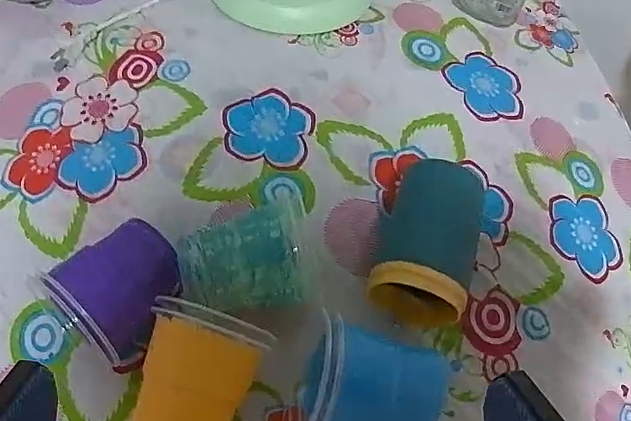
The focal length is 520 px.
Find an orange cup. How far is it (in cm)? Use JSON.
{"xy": [191, 376], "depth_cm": 26.6}
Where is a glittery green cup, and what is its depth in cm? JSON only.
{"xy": [250, 255], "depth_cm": 30.1}
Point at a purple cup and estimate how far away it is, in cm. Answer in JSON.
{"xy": [116, 280], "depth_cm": 29.3}
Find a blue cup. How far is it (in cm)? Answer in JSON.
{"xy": [372, 381], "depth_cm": 26.5}
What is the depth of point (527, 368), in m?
0.331
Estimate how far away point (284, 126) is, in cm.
42.7
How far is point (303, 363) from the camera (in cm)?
33.2
